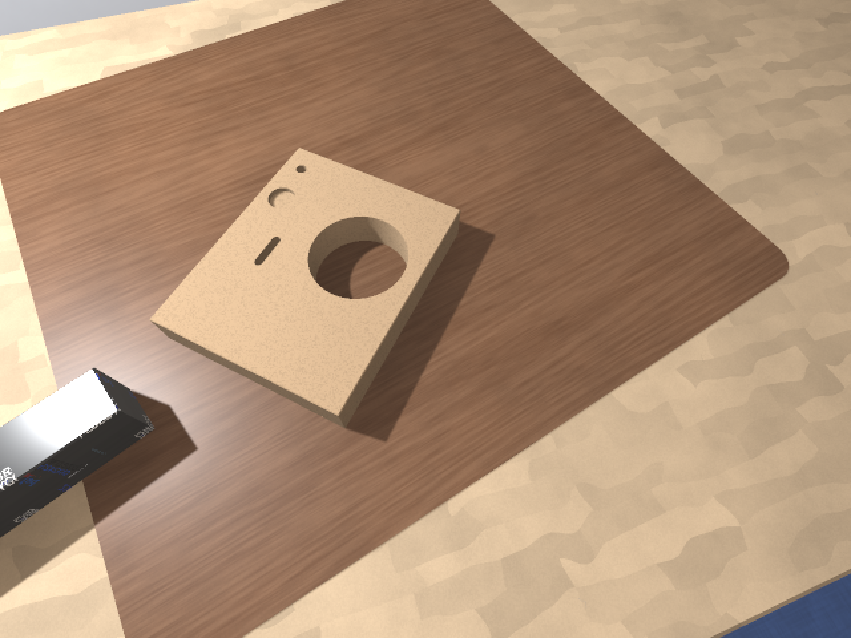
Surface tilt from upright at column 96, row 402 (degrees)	90°
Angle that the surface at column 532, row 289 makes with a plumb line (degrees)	90°
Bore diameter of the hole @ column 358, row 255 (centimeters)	5 centimetres
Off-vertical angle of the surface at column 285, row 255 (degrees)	90°
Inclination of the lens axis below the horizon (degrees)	62°
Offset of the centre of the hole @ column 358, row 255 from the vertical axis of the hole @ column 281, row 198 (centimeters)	6 centimetres
